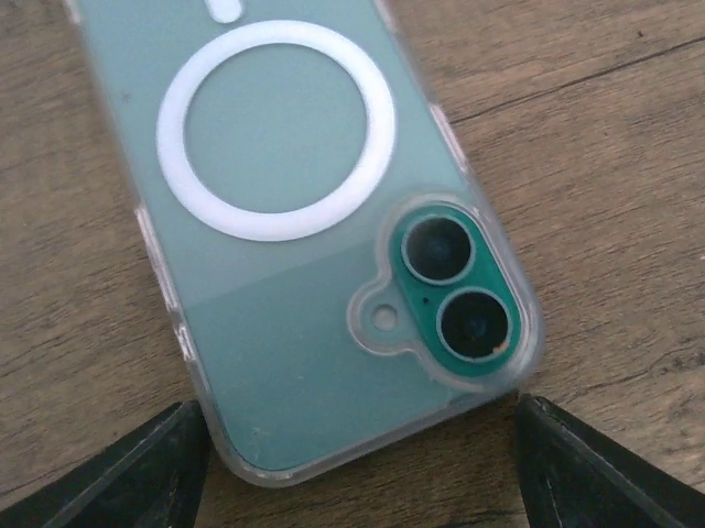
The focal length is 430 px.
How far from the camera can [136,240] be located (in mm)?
107

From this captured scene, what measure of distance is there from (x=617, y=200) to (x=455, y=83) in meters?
0.05

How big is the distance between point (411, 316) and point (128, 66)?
0.299 ft

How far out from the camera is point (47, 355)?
0.338ft

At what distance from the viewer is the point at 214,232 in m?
0.10

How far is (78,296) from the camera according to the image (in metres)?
0.10

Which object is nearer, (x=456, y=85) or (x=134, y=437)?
(x=134, y=437)

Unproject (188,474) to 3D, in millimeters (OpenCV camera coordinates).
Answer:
(-36, 45, 93)

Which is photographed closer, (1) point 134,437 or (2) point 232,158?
(1) point 134,437

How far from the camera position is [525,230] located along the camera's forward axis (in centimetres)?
10.5

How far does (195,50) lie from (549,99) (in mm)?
90

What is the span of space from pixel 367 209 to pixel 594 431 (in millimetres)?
61

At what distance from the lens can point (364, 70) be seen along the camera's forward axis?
0.338 feet

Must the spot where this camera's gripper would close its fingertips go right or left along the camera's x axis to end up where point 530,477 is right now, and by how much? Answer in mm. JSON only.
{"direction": "right", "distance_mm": 37}

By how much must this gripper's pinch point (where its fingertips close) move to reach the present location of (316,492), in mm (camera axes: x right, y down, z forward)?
(-10, 15, 1)

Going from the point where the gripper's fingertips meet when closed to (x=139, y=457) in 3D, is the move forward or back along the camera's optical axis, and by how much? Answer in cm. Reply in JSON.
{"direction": "back", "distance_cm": 2.2}

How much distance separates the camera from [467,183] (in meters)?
0.10

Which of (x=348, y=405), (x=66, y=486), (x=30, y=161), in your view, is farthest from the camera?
(x=30, y=161)

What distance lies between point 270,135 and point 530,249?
68mm

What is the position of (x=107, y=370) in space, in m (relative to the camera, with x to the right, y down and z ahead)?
(-0.059, 0.024, 0.102)

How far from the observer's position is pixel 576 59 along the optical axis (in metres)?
0.11

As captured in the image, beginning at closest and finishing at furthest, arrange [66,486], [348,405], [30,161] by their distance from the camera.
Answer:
[66,486] → [348,405] → [30,161]

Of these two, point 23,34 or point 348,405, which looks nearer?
point 348,405

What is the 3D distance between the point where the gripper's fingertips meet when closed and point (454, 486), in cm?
2.5

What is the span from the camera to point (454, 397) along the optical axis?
89 millimetres

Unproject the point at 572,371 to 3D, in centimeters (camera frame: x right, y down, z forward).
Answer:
(5.0, 2.4, 9.9)

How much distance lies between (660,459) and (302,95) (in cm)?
11.7
